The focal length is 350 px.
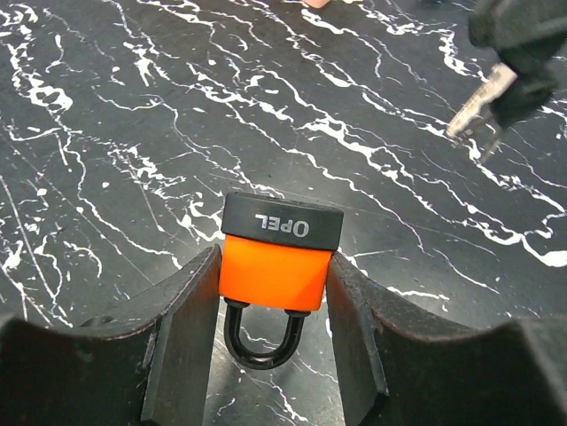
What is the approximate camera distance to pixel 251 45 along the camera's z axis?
0.346m

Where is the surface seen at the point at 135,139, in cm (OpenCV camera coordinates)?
(-12.0, -6.4, 29.4)

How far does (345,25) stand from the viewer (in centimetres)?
36.4

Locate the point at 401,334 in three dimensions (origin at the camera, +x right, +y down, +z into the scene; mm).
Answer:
(22, 21, 61)

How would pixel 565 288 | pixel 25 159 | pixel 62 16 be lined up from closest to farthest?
pixel 565 288, pixel 25 159, pixel 62 16

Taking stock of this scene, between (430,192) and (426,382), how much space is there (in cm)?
25.7

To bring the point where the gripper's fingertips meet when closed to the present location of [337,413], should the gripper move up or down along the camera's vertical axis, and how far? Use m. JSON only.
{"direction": "down", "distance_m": 0.104}

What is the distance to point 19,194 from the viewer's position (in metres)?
0.268

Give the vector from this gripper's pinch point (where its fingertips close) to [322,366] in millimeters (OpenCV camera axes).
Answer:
(32, 79, 77)

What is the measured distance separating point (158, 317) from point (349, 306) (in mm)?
49

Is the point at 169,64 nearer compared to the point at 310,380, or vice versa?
the point at 310,380

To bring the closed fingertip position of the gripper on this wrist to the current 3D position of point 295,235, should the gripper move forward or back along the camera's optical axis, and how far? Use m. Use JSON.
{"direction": "back", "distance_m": 0.022}

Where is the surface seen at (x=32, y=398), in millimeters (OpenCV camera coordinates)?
(-29, 22, 41)

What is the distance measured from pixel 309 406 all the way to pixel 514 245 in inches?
7.74

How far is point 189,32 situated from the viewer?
1.150ft

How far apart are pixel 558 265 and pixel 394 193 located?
133 mm

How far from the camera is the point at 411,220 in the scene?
272 millimetres

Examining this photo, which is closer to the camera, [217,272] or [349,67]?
[217,272]

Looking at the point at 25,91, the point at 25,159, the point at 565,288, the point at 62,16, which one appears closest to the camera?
the point at 565,288

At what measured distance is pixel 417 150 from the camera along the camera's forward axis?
11.84 inches

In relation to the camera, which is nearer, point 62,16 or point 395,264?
point 395,264

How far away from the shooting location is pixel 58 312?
0.233 meters

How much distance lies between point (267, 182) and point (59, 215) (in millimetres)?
161

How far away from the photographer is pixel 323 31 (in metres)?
0.359

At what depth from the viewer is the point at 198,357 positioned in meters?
0.107

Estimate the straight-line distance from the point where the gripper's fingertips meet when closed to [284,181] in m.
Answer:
0.141

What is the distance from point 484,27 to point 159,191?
23.1 centimetres
